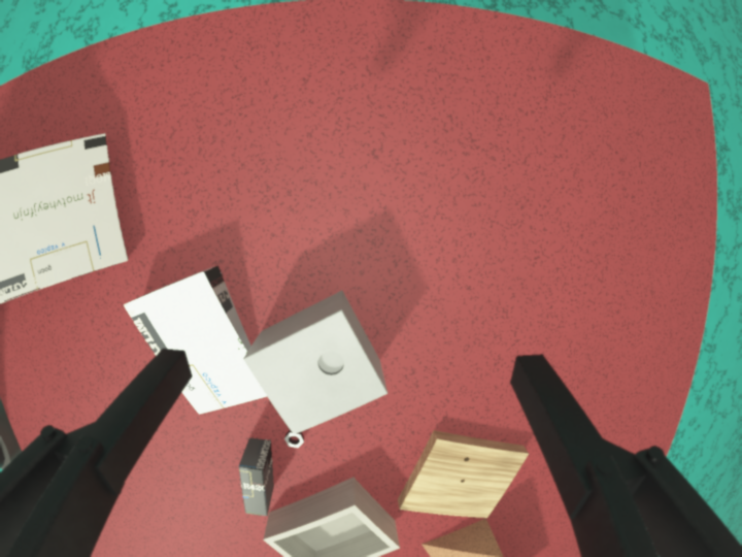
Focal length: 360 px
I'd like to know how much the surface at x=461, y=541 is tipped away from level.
90°.
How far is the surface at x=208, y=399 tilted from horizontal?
15°.
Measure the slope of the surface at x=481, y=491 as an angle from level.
0°.
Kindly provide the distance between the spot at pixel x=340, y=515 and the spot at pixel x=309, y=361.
0.142 meters.
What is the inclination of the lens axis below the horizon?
79°.
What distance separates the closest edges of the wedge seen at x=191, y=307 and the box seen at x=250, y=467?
0.030 meters.
